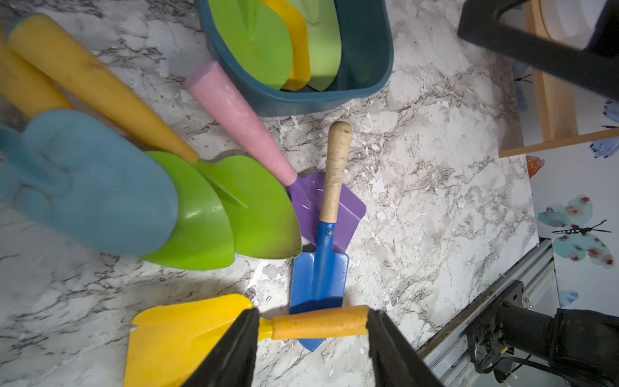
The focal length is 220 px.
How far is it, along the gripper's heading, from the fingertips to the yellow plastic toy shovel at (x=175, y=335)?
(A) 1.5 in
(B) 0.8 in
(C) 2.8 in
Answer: A
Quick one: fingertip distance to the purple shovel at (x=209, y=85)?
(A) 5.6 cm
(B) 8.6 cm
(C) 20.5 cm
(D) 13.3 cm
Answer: D
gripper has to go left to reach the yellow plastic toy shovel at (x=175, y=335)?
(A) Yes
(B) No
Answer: A
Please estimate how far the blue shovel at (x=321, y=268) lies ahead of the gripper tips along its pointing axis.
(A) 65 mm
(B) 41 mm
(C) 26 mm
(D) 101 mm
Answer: D
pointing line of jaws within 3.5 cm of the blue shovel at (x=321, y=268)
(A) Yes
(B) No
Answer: B
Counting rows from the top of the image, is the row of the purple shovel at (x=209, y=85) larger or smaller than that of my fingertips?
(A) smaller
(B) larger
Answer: A
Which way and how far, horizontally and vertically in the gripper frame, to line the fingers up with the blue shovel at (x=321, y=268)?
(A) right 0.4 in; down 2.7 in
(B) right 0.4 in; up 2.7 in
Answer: A
